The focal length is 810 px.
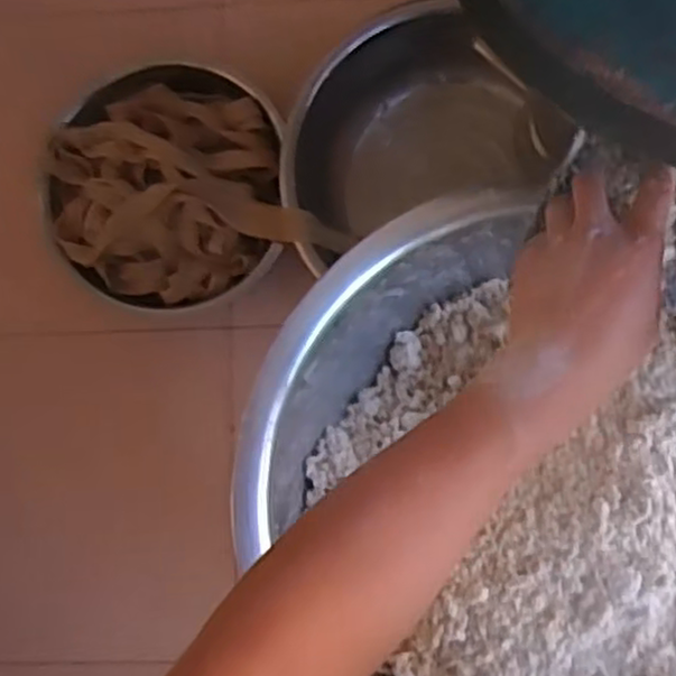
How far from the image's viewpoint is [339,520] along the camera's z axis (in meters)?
0.394

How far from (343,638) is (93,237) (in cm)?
110.6

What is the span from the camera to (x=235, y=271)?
1390 millimetres

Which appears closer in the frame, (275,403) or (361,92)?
(275,403)

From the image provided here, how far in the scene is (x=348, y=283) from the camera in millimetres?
597

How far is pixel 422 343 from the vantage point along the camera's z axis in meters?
0.695

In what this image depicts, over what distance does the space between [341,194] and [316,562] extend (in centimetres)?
104.2

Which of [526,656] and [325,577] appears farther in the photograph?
[526,656]

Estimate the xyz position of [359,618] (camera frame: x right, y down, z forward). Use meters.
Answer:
(0.010, 0.132, 0.377)

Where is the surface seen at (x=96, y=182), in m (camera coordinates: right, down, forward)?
(-0.390, -0.253, 1.335)

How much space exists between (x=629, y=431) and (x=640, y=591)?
0.115m

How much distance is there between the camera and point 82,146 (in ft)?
4.551

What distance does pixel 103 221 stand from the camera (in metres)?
1.345

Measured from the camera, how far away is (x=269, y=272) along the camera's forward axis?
1358mm

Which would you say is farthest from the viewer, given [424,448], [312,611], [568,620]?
[568,620]

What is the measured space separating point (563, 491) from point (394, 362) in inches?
7.23

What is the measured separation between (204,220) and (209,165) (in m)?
0.090

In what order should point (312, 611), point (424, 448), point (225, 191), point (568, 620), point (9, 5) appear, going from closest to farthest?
point (312, 611), point (424, 448), point (568, 620), point (225, 191), point (9, 5)

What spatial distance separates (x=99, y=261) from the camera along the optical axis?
4.438 feet

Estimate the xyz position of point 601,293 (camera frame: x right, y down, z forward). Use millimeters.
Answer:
(143, -24, 432)

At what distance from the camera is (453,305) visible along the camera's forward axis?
0.683 m

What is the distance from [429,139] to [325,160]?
0.216 meters
